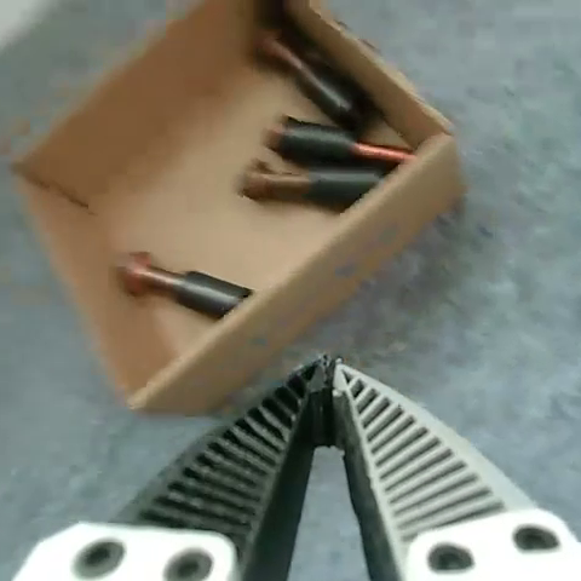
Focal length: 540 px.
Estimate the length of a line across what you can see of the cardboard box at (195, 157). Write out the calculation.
True span ≈ 14.8 cm
Edges: (118, 69), (328, 310)
Span in pixels = √((328 - 118)² + (310 - 69)²) = 320 px
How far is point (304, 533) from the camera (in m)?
0.223
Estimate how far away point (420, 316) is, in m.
0.231
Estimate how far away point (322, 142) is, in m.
0.250
